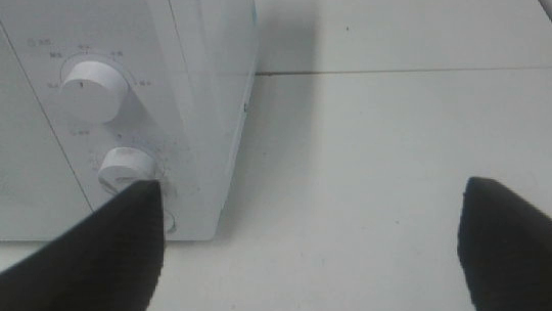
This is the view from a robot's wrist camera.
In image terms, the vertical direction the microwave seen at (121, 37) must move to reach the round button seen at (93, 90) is down.
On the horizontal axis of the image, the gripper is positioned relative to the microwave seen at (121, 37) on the right.
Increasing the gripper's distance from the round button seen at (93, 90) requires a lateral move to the right.
